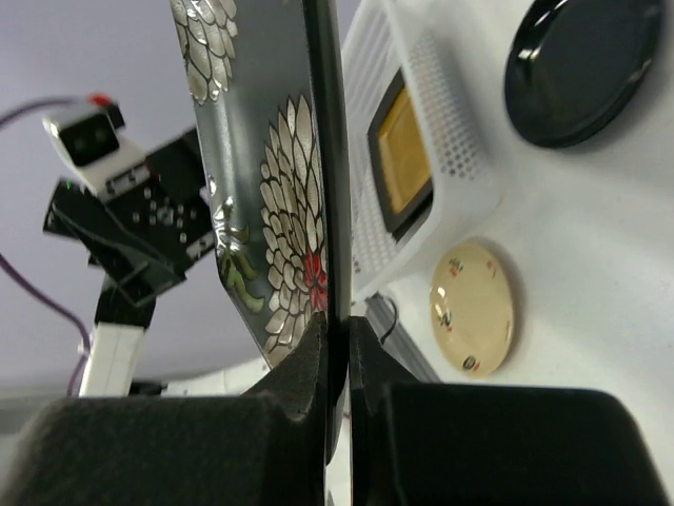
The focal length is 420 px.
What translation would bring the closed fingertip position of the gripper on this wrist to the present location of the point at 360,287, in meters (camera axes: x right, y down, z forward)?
(0.026, 0.018, 0.398)

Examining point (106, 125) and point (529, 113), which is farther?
point (529, 113)

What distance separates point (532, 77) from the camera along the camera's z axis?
0.386 meters

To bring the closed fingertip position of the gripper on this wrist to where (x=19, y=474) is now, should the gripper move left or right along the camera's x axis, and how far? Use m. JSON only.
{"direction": "left", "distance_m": 0.022}

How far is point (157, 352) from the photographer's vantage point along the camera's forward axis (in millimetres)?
895

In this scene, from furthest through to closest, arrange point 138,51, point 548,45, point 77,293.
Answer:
point 77,293 → point 138,51 → point 548,45

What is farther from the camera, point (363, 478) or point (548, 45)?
point (548, 45)

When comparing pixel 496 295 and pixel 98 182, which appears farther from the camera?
pixel 496 295

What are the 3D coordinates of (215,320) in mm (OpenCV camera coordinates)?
(-278, 143, 906)

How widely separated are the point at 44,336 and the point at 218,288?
35.1 centimetres

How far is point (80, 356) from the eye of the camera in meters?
0.862

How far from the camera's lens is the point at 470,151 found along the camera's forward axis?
0.429 meters

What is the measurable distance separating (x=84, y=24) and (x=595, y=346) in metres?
0.763

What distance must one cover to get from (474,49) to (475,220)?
0.206m

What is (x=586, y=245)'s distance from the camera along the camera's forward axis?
0.344 meters

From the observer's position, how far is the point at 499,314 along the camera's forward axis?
17.07 inches

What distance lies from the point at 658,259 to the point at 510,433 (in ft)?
1.094

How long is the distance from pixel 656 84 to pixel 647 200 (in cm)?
8.2

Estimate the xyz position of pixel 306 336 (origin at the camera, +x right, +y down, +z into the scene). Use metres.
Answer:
(-0.010, 0.022, 0.114)

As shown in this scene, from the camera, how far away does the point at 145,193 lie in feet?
1.139

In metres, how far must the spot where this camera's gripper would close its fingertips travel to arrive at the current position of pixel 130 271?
0.242

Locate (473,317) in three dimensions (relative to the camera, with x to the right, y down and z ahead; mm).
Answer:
(151, 71, 477)

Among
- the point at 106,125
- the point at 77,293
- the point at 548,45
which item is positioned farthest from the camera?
the point at 77,293

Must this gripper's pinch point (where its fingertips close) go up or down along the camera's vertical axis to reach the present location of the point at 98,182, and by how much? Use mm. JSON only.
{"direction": "up", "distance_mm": 81}

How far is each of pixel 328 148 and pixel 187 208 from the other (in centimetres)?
29.5

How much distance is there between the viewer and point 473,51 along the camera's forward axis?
0.483 m

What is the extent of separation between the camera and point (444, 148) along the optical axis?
1.302 feet
